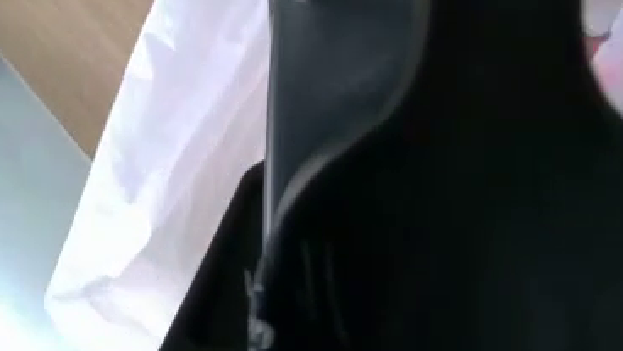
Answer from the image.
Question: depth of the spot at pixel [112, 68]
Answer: Approx. 18.1 inches

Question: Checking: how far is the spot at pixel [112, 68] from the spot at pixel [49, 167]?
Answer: Approx. 50.1 inches

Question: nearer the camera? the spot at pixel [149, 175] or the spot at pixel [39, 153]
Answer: The spot at pixel [149, 175]

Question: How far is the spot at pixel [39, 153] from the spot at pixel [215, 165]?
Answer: Approx. 59.4 inches

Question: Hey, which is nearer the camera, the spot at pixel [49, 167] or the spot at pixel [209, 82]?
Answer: The spot at pixel [209, 82]

